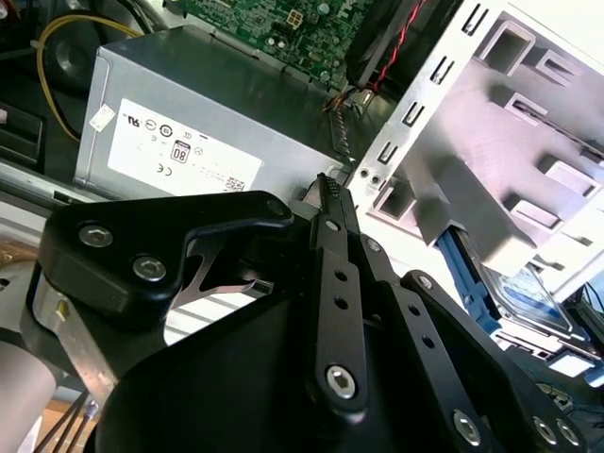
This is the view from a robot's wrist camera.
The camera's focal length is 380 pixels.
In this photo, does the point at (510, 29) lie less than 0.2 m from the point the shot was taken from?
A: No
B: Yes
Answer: A
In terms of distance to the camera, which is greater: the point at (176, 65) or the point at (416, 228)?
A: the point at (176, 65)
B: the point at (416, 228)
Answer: B
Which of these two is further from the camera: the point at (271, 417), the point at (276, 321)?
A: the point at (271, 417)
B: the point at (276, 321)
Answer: B
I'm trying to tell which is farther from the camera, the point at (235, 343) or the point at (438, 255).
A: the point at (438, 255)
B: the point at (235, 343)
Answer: A
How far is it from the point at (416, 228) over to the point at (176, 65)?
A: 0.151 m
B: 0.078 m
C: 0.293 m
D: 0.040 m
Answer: C
